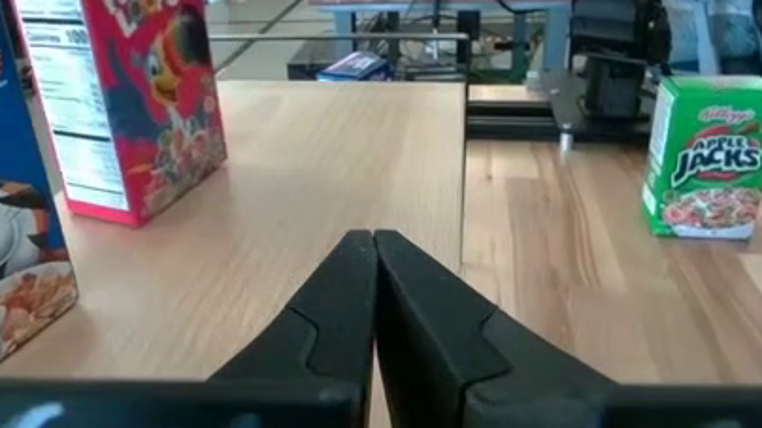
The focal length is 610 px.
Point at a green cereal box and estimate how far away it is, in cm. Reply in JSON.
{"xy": [719, 112], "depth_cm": 44.4}
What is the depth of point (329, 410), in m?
0.035
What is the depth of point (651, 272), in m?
0.450
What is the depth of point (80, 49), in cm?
23.9
